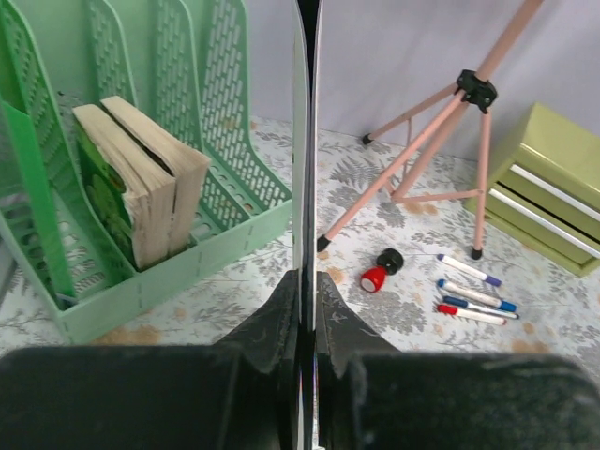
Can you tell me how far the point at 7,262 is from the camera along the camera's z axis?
0.511 meters

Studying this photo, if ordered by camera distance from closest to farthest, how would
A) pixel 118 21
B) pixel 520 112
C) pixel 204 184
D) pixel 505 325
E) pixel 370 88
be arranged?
pixel 118 21
pixel 204 184
pixel 505 325
pixel 370 88
pixel 520 112

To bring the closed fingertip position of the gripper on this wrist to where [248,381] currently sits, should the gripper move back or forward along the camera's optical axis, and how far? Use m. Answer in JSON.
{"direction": "back", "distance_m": 0.107}

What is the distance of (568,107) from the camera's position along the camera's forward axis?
0.832 metres

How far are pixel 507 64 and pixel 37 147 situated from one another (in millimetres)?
788

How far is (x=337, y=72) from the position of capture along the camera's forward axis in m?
0.740

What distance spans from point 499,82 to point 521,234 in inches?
12.07

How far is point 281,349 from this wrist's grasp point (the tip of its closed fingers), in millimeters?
72

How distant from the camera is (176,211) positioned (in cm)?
42.8

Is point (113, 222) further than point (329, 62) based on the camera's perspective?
No

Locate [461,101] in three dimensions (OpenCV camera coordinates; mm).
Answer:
(219, -167, 538)

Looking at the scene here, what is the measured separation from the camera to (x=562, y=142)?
27.72 inches

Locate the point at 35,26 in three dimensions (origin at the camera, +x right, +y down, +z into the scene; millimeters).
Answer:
(-278, -208, 431)

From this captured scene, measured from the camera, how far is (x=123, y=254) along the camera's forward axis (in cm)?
45.2

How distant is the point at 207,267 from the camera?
540mm

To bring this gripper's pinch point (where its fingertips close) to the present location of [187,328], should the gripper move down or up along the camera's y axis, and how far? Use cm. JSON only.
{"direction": "down", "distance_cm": 11.0}

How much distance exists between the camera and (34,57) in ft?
1.221

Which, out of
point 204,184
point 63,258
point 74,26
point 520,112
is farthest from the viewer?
point 520,112

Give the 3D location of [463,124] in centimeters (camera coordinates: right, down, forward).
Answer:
(35.1, -21.6, 85.2)

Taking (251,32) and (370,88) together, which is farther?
(370,88)

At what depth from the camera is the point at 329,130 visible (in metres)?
0.847

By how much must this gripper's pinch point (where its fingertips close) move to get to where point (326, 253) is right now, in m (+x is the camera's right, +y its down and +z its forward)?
(0.040, 0.025, 0.496)

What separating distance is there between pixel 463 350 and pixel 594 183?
0.375m

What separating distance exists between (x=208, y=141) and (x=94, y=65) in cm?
22.4

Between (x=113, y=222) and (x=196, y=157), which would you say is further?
(x=113, y=222)

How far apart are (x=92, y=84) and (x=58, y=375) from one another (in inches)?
22.52

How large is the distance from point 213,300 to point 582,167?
660mm
